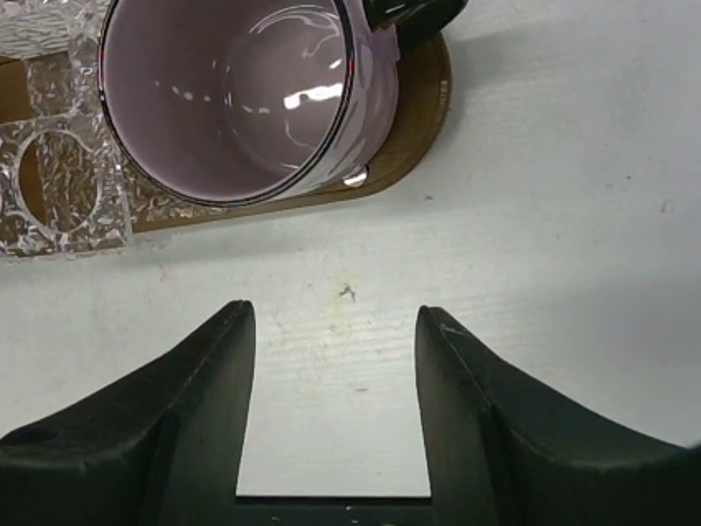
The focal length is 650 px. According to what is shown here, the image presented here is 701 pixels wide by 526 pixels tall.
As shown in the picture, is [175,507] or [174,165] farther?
[174,165]

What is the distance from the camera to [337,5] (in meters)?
0.188

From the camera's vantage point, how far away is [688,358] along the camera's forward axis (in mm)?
281

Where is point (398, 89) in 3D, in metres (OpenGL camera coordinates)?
(0.019, 0.070, -0.259)

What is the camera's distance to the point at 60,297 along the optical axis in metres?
0.365

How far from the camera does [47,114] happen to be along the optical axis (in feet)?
1.026

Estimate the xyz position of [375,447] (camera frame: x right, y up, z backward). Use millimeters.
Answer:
(12, -92, -327)

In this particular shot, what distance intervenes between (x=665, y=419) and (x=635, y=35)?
0.545 ft

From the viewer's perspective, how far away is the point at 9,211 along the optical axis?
0.781 ft

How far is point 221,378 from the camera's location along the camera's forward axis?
4.24 inches

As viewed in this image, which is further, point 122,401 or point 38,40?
point 38,40

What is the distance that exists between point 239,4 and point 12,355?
10.27 inches

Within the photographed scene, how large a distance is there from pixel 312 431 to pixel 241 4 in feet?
0.681

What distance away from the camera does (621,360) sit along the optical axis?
289 mm

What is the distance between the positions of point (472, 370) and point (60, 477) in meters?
0.067

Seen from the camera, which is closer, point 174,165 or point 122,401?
point 122,401

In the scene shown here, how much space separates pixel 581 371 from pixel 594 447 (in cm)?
23.9

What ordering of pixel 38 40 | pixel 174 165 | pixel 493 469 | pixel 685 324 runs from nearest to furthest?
pixel 493 469
pixel 174 165
pixel 38 40
pixel 685 324

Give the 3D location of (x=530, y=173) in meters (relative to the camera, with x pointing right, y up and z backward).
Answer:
(0.080, 0.040, -0.287)

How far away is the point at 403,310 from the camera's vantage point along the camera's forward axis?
1.024 feet

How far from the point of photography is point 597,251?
0.932ft

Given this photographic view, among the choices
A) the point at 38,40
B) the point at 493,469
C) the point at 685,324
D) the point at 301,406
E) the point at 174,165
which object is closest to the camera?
the point at 493,469

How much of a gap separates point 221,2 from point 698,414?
0.260 meters
